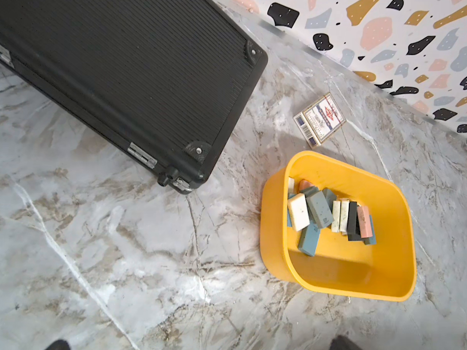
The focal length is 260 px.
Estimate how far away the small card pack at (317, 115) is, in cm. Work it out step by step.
Actual size ≈ 5.7 cm
Opposite edges: (310, 105), (331, 134)
Size in the image = √((331 − 310)² + (134 − 105)²) = 36 px
Distance from the camera = focal length × actual size / size in the image = 260 × 5.7 / 36 = 41.2 cm
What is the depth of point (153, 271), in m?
0.289
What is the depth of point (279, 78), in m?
0.427
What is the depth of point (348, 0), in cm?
42.5
